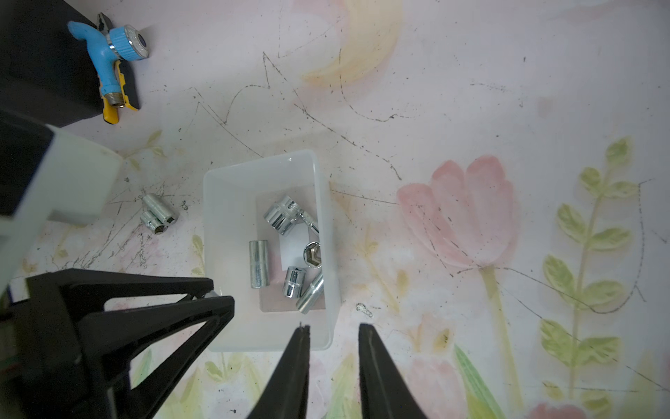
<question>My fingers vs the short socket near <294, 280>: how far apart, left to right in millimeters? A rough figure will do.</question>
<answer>39 to the left</answer>
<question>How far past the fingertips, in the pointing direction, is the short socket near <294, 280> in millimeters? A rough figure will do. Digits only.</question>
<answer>118</answer>
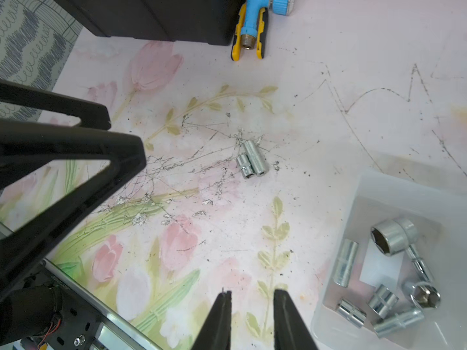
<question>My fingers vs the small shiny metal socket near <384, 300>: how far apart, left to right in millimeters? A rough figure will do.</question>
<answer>134 to the right</answer>
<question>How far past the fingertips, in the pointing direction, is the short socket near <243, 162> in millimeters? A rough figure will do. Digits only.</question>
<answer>215</answer>
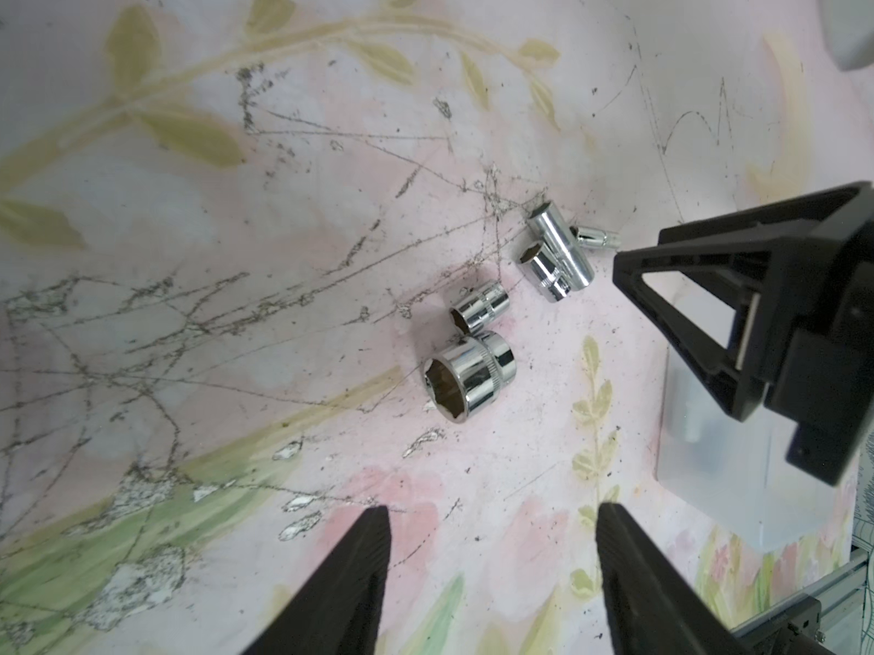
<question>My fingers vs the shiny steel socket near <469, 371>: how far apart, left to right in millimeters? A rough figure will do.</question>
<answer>10 to the left</answer>
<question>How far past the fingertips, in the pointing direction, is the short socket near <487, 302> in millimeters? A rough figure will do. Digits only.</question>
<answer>94</answer>
